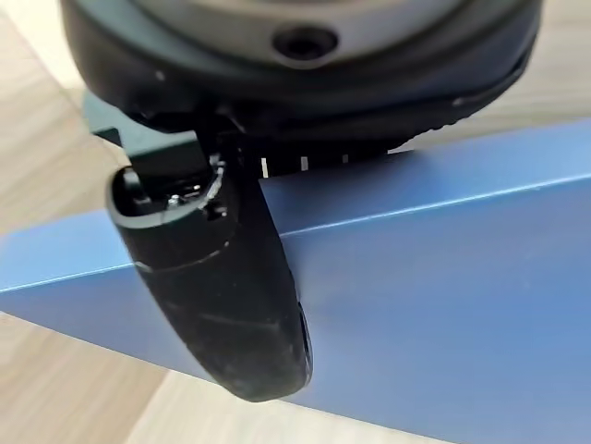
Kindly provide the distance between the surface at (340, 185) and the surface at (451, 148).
4.0 cm.
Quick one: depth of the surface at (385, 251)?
9.3 cm.
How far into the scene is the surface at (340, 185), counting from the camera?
9.6 cm.
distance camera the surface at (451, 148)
9.7 cm.
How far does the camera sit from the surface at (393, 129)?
6.8 cm.
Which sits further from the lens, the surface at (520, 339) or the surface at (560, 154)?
The surface at (520, 339).
